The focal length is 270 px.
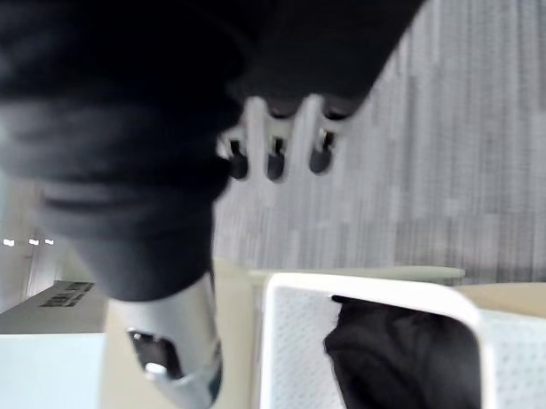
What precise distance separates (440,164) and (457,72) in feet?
0.729

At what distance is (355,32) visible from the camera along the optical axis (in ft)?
0.211

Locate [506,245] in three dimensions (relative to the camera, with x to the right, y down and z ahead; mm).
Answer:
(431, 76, 500)

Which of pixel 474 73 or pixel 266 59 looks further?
pixel 474 73

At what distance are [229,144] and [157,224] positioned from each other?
0.113 m

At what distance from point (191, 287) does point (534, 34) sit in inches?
30.80

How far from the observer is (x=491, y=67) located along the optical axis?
1.934 ft

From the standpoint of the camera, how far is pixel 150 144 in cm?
4.7

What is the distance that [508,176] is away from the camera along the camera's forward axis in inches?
20.79

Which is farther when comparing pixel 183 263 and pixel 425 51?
pixel 425 51

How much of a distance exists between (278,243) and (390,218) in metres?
0.581

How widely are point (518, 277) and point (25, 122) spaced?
0.657 m

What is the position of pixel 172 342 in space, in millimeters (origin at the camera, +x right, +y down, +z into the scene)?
(-29, 39, 74)

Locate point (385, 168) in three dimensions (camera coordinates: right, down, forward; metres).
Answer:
(0.321, -0.104, 0.780)

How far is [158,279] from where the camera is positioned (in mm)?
62

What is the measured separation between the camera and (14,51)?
3.5 centimetres

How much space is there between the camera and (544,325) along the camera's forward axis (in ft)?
0.531

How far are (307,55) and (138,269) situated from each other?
0.064 meters

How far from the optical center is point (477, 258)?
21.08 inches

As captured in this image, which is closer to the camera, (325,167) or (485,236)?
(325,167)

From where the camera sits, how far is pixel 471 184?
581 millimetres

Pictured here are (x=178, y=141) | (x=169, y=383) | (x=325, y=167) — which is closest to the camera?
(x=178, y=141)

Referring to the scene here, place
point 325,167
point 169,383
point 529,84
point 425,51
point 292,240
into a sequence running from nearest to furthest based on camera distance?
point 169,383, point 325,167, point 529,84, point 425,51, point 292,240
